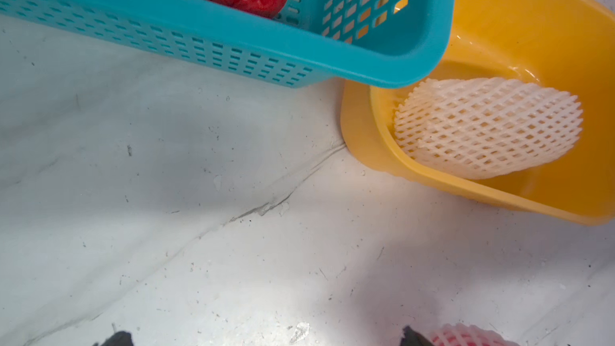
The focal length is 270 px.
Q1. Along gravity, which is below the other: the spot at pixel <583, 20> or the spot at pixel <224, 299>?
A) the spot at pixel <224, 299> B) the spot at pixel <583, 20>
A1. A) the spot at pixel <224, 299>

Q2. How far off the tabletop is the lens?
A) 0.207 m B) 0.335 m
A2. A) 0.207 m

